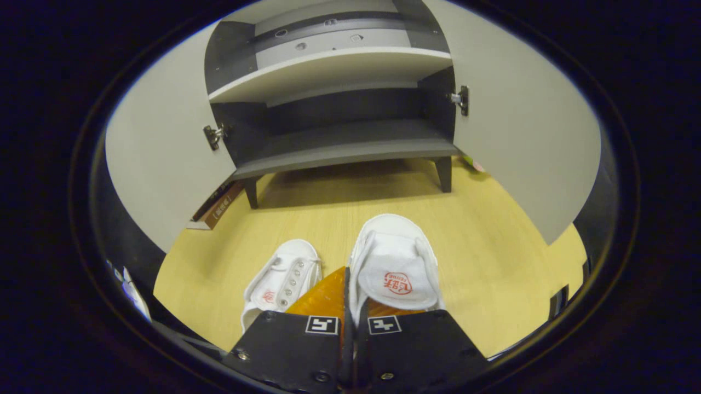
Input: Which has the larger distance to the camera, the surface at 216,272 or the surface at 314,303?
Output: The surface at 216,272.
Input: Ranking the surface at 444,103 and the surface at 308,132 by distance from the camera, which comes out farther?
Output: The surface at 308,132.
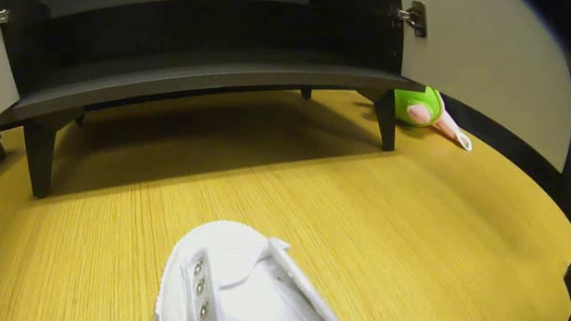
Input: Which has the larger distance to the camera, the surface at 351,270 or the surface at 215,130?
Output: The surface at 215,130.
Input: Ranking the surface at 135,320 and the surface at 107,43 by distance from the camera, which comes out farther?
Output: The surface at 107,43.
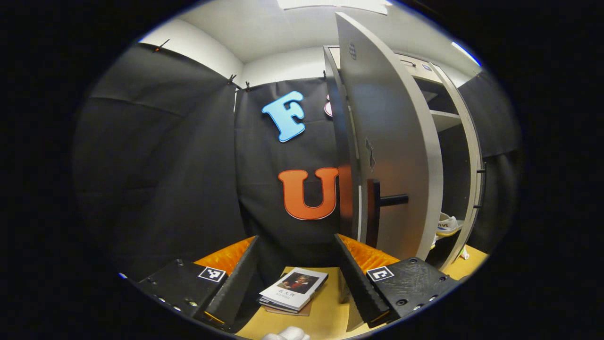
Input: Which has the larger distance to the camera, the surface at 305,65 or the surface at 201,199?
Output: The surface at 305,65.
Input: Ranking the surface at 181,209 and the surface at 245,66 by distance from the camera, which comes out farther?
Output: The surface at 245,66.
